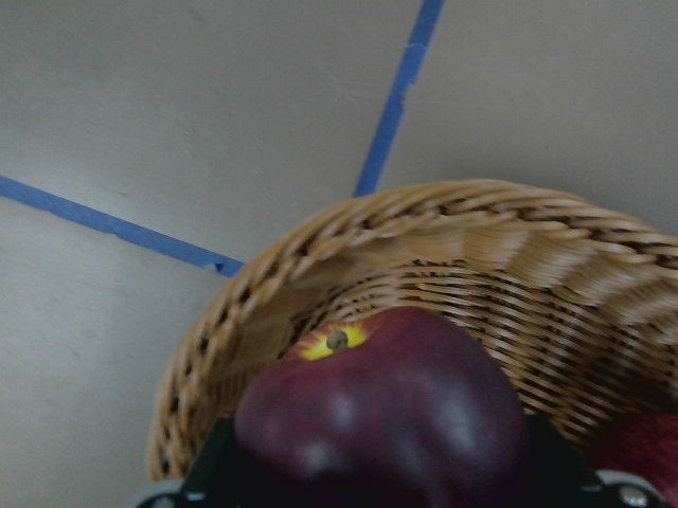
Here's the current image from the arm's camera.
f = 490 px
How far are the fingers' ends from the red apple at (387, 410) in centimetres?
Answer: ~4.2 cm
